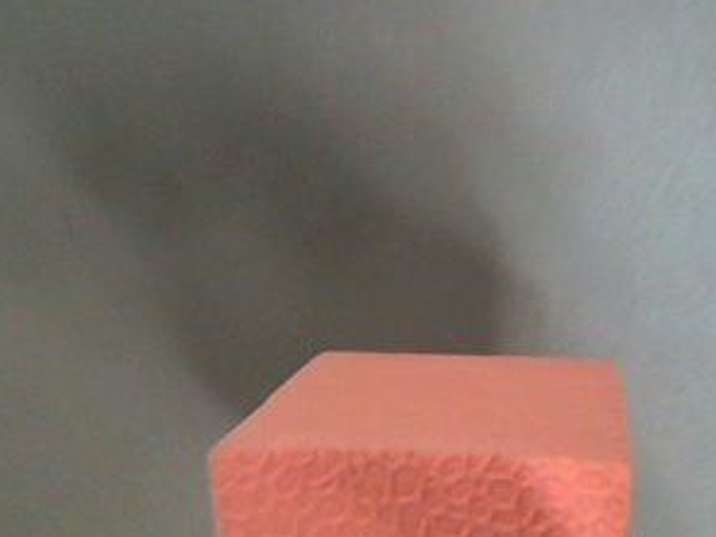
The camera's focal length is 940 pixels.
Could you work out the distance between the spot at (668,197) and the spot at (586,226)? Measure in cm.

Approximately 2.2 cm

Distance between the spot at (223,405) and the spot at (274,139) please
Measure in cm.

Approximately 7.4 cm

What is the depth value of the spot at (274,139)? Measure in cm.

Approximately 24.9 cm

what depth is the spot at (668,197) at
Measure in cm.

Approximately 23.3 cm

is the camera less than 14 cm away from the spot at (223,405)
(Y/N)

N

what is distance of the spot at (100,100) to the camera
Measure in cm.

Approximately 25.6 cm

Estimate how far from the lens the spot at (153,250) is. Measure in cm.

Approximately 26.0 cm

